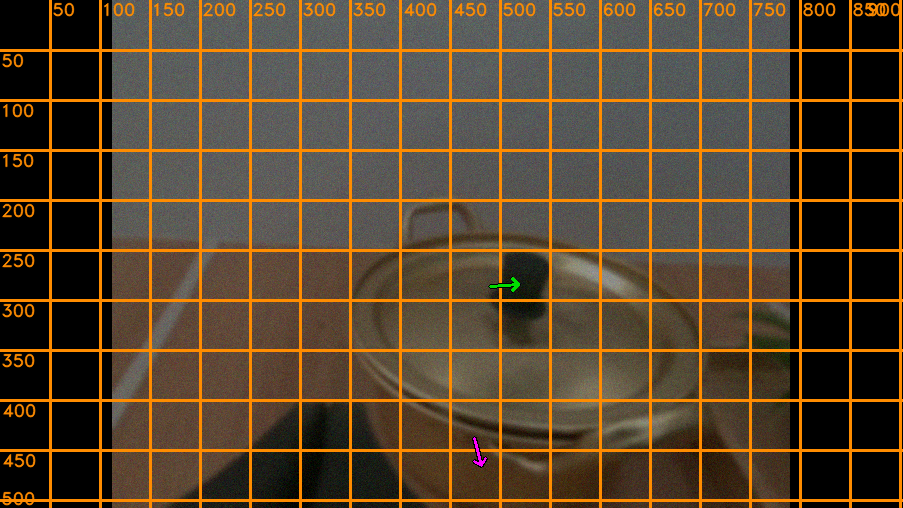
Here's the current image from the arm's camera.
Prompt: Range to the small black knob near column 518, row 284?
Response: About 10.7 inches from the camera.

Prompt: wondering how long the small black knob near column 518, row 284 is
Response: Estimated 1.2 inches.

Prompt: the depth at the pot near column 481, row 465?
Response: Depth: 9.7 inches.

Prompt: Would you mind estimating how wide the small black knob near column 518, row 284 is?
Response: Just about 0.8 inches.

